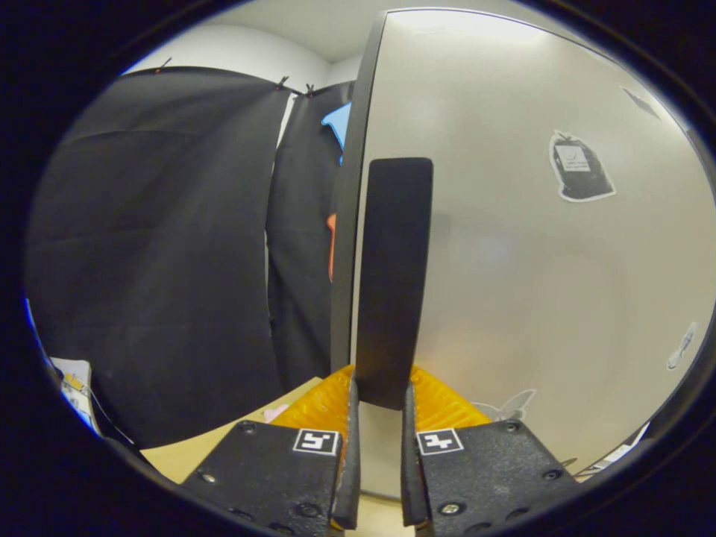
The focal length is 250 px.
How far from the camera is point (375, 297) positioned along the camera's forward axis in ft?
0.357

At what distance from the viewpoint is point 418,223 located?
0.319 feet

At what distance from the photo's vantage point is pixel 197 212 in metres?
0.674

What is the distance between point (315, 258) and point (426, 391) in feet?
2.702

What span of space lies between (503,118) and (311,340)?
37.06 inches

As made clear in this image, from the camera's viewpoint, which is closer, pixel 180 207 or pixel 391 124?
pixel 391 124

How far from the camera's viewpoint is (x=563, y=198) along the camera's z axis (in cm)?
9.2

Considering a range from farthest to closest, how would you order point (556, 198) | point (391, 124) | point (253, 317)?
point (253, 317), point (391, 124), point (556, 198)

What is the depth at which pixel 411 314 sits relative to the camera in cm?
10.3

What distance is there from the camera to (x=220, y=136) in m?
0.717

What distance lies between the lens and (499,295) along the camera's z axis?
115 mm

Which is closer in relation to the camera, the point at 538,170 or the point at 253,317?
the point at 538,170

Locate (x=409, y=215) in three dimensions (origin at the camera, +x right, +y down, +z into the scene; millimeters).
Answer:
(22, -26, 98)

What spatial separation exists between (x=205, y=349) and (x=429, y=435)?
88.8 centimetres

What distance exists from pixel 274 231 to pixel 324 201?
10.47 inches

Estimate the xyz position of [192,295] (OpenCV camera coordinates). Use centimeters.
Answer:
(-57.1, 10.0, 67.1)

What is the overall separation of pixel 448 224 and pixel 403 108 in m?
0.103

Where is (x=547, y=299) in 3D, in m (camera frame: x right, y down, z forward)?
(0.106, 0.019, 0.102)

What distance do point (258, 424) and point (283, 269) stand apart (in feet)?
2.952

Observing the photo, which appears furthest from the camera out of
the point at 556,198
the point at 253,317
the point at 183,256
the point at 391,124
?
the point at 253,317

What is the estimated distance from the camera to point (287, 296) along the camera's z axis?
918mm

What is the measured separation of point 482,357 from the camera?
0.120m

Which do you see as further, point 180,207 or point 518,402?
point 180,207
